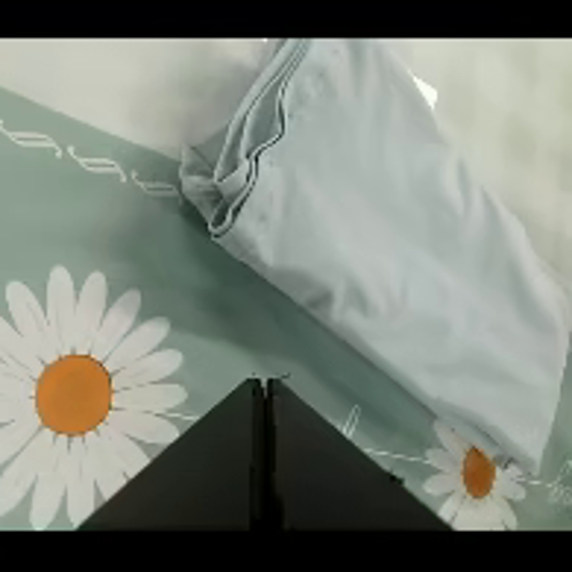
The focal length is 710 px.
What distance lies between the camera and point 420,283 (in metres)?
0.497

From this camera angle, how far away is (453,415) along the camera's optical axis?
1.653ft

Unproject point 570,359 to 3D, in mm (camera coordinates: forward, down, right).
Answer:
(609, 63, 244)

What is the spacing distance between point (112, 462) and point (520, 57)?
483 mm

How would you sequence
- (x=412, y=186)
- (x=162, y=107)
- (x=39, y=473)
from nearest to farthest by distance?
1. (x=39, y=473)
2. (x=162, y=107)
3. (x=412, y=186)

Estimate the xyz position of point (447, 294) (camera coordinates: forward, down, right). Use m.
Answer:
(0.513, 0.006, 0.117)

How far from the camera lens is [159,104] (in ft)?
1.246

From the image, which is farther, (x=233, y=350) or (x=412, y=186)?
(x=412, y=186)

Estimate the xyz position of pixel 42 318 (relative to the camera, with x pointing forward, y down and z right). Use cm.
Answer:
(32.6, 1.5, -11.3)

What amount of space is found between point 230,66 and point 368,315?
0.178 m

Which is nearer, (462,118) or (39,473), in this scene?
(39,473)

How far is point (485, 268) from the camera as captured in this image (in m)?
0.546

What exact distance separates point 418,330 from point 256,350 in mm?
140

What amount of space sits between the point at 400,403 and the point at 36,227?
263 millimetres

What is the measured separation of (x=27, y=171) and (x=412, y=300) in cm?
27.0

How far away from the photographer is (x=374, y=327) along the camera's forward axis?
0.464 metres

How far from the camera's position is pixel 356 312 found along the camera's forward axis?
455 mm

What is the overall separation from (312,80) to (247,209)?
0.105m

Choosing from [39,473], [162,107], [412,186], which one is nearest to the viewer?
[39,473]

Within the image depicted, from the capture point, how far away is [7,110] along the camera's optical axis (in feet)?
1.074

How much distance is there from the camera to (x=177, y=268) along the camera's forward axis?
14.74 inches

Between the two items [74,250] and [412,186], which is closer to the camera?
[74,250]

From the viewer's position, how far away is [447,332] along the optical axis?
20.07 inches
